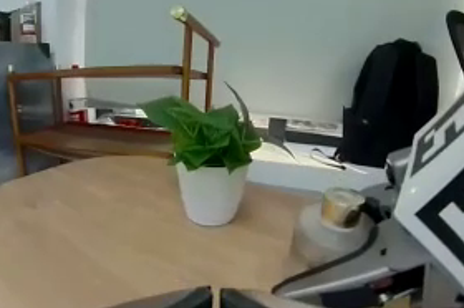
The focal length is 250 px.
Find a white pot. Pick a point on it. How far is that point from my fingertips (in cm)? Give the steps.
Where the fingertips would meet: at (233, 280), depth ≈ 11.0 cm
White pot: at (212, 191), depth ≈ 32.9 cm
Forward = object depth − fingertip depth = 32.9 − 11.0 = 21.9 cm
Right of the fingertips ≈ -1.2 cm
Down from the fingertips ≈ -1.9 cm
Distance = √(forward² + right² + down²) = √(21.9² + (-1.2)² + (-1.9)²) = 22.0 cm
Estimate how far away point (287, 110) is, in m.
1.016
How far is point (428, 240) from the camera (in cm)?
9.9
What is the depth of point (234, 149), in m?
0.292
